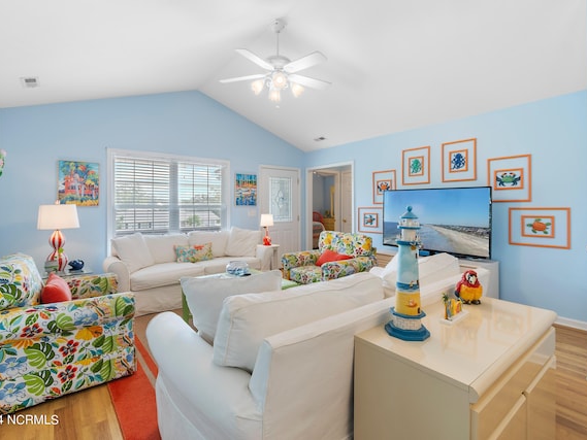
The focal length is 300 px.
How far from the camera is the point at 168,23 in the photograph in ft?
8.71

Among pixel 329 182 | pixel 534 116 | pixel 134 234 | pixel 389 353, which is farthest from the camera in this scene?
pixel 329 182

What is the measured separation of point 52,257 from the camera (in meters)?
3.43

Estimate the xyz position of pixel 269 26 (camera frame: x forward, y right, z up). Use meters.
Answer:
(3.21, -0.25, 2.05)

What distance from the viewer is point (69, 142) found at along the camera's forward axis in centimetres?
396

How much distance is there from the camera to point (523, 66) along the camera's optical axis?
116 inches

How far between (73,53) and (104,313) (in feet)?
7.40

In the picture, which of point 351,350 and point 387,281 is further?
point 387,281

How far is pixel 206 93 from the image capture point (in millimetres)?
5096

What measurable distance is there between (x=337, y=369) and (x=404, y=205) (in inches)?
138

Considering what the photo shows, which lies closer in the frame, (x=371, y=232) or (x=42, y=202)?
(x=42, y=202)

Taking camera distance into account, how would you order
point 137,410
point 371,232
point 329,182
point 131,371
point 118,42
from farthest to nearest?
point 329,182 > point 371,232 > point 118,42 > point 131,371 > point 137,410

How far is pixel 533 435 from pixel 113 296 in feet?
8.00

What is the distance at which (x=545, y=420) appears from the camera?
1326 mm

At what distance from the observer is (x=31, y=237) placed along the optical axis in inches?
147

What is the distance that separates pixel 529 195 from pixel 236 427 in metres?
3.81

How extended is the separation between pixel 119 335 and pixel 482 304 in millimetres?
2340

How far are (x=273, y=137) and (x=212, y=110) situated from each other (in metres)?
1.29

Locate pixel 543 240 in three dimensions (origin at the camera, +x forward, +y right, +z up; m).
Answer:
(3.28, 2.72, -0.23)

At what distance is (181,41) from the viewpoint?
3069mm

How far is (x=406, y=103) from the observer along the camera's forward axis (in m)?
3.94

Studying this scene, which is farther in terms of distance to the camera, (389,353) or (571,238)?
(571,238)

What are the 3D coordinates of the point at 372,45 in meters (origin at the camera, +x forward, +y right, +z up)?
(3.15, 0.83, 1.81)
